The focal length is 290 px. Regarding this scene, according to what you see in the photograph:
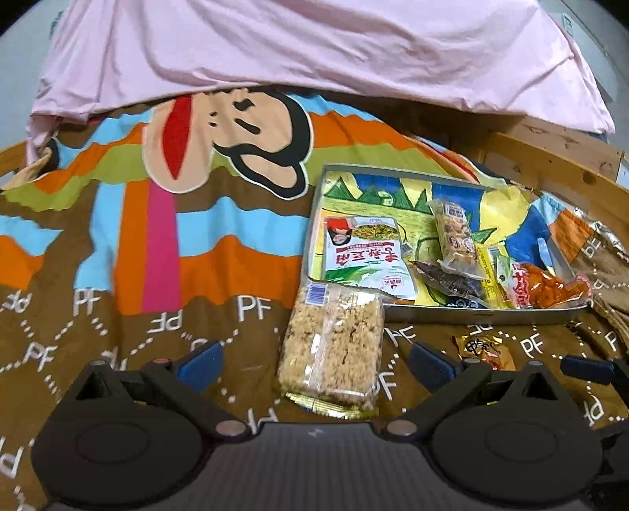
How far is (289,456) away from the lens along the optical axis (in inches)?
1.93

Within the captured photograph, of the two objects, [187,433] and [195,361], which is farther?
[195,361]

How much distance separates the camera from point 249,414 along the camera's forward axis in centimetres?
18.1

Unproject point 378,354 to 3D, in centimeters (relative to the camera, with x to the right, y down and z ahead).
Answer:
(4.7, 6.3, 21.5)

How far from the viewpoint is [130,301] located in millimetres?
246

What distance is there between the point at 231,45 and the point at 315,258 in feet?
1.683

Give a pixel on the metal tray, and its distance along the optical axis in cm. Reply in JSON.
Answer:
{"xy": [483, 315], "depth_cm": 25.6}

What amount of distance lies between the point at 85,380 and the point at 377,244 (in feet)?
1.007

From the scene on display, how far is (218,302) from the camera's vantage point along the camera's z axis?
259 millimetres

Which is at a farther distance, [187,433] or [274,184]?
[274,184]

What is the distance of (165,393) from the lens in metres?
0.071

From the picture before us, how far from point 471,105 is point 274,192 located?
49.0cm

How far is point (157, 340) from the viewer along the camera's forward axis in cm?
22.0

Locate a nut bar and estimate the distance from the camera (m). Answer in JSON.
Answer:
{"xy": [456, 236], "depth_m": 0.301}

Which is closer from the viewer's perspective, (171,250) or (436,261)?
(171,250)

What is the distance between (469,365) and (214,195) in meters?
0.334

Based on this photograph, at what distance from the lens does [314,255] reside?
0.340 metres

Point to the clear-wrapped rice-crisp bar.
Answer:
[334,346]

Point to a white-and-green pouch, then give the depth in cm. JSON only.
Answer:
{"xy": [365, 256], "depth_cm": 31.4}

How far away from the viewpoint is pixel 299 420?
0.610 ft

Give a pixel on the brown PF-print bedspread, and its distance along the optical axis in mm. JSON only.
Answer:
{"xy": [117, 315], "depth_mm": 219}

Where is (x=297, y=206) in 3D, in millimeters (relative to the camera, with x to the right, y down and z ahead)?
(-27, -89, 386)
